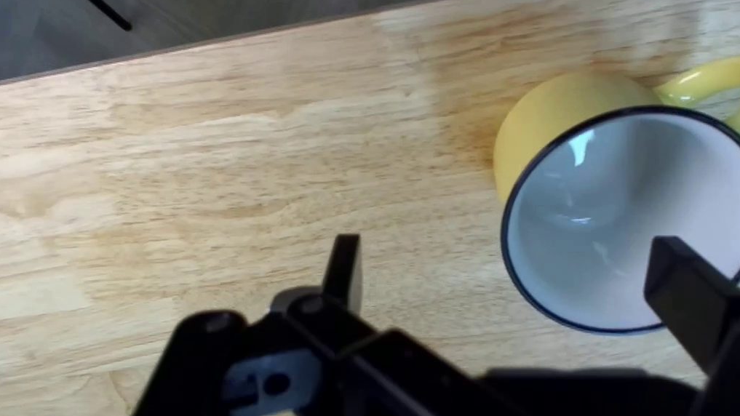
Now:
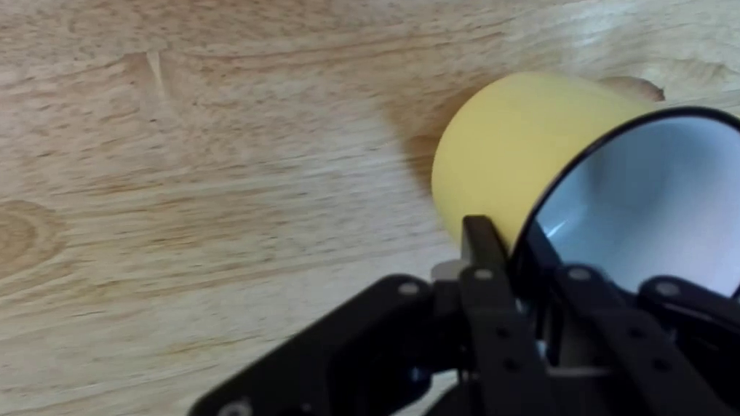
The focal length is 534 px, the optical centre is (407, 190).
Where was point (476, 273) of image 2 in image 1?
on the gripper
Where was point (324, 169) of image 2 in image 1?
hidden
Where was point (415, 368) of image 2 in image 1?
on the gripper
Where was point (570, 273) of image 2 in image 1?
on the gripper
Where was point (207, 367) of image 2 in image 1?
out of view
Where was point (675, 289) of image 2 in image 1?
on the gripper
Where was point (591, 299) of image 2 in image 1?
on the gripper
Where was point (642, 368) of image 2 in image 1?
on the gripper
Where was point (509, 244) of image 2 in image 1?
on the gripper
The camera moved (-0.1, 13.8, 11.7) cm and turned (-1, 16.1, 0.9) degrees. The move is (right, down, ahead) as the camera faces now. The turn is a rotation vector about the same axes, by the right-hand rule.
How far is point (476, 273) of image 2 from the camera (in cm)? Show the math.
In image 1: it moves with the camera, so can't triangulate
Depth by eye ≈ 12.9 cm
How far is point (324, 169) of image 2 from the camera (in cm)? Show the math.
In image 1: hidden, so can't triangulate
Depth by eye ≈ 23.8 cm
